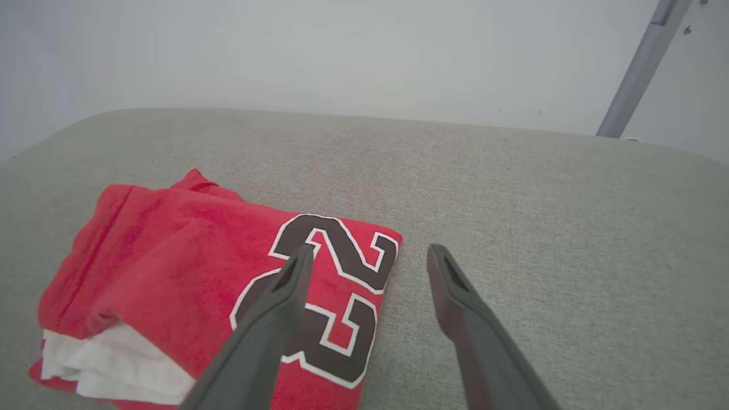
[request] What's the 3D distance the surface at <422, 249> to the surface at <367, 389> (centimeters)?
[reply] roughly 10.1 cm
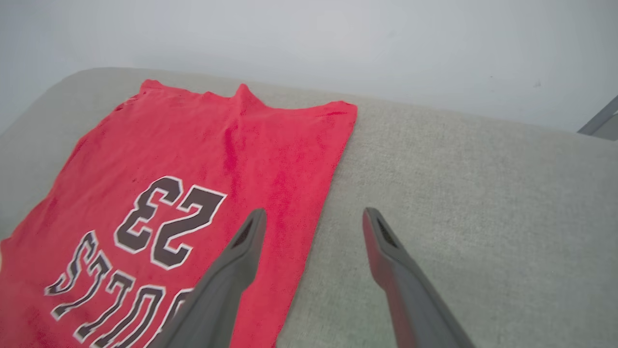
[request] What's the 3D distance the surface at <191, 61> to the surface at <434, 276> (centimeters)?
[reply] roughly 62.0 cm
